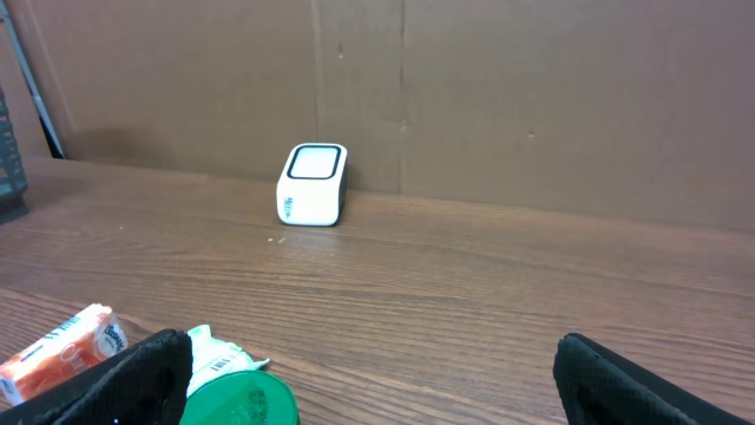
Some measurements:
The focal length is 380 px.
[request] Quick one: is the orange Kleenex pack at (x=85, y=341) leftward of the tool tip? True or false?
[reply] true
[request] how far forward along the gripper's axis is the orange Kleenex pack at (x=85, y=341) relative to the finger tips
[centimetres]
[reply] About 11.2cm.
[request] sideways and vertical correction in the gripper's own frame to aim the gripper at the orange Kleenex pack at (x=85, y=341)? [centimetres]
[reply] Left 18.4cm and down 10.5cm.
